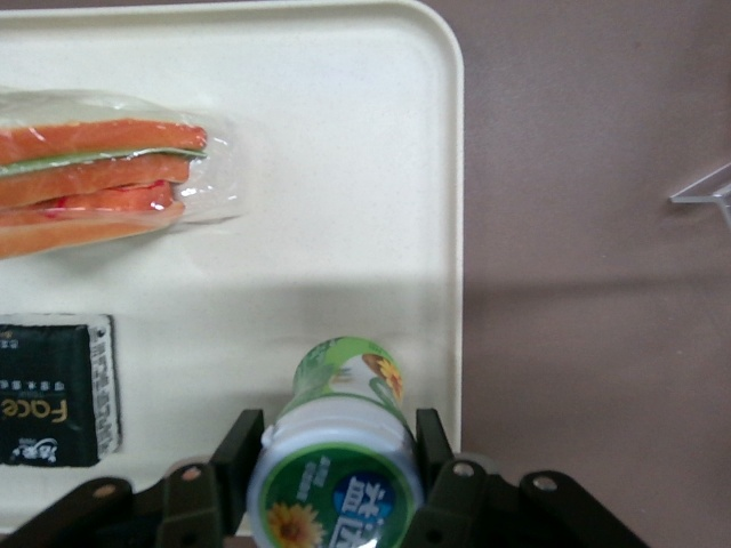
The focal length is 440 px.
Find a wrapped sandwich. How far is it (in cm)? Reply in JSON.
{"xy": [103, 183], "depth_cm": 17.6}
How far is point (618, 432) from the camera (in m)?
0.231
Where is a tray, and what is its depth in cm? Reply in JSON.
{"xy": [343, 228], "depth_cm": 22.2}
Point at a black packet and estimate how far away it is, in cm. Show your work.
Location: (51, 391)
Opposite edges: (60, 314), (60, 466)
Size in pixels = 466 − 314 = 152 px
True size ≈ 7.5 cm
Distance from the camera = focal length × true size ÷ size in pixels = 440 × 7.5 ÷ 152 = 21.7 cm
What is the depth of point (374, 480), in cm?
12.8
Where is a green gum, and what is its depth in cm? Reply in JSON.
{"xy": [339, 440], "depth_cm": 12.7}
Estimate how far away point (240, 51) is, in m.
0.213
